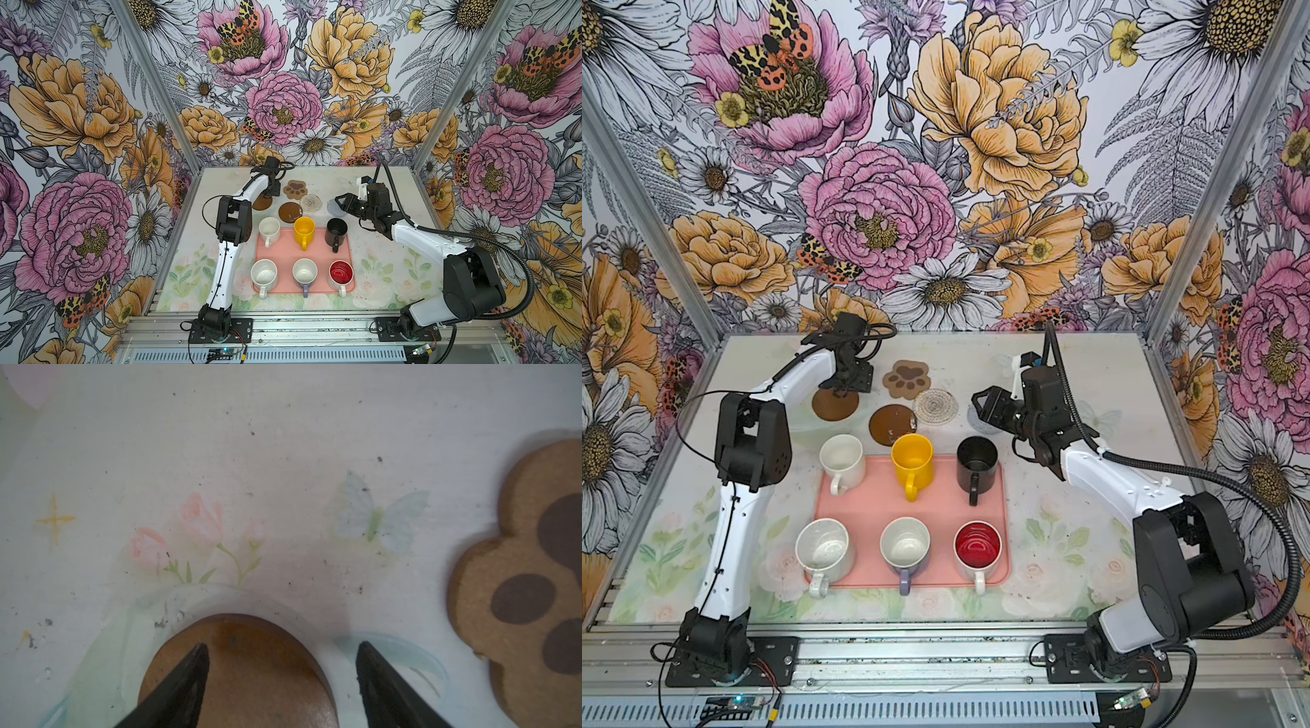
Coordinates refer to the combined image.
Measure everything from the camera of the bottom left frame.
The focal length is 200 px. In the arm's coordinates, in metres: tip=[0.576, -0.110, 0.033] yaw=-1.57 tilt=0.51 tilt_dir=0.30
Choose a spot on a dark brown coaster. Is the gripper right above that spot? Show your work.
Dark brown coaster: pixel (240, 675)
Going straight down, the gripper lands at: (283, 652)
Offset right in the picture: about -0.022 m
Offset up in the picture: about -0.012 m
Picture right, in the arm's axes = (cos(yaw), sin(yaw)) = (cos(-1.57), sin(-1.57)) = (0.001, -1.000)
Picture up, in the arm's axes = (-sin(yaw), cos(yaw)) = (1.000, 0.001)
Move = offset right * picture right + offset up * picture up = -0.022 * (0.001, -1.000) + (-0.012) * (1.000, 0.001) = (-0.012, 0.022) m
Target = tip + move = (0.576, -0.110) + (-0.012, 0.022) = (0.564, -0.088) m
Distance to move = sqrt((-0.012)^2 + 0.022^2) = 0.025 m
Lined up (within 0.02 m)? 0.025 >= 0.02, so no
